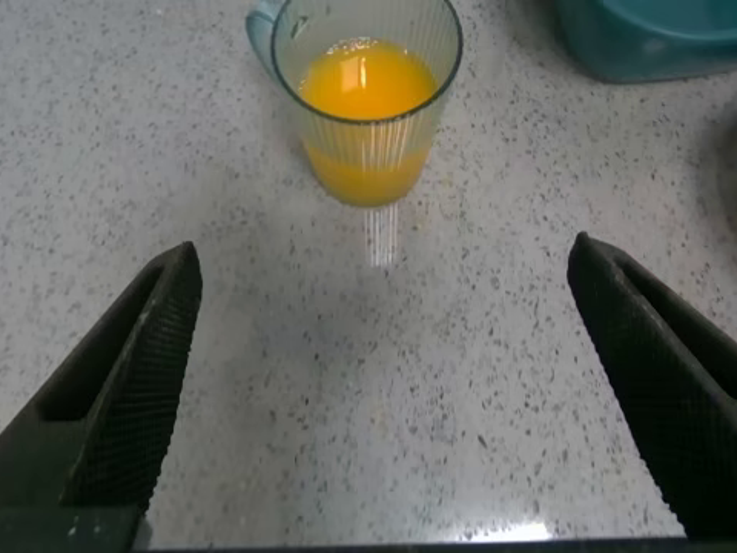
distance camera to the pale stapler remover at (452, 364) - No pale stapler remover in view.
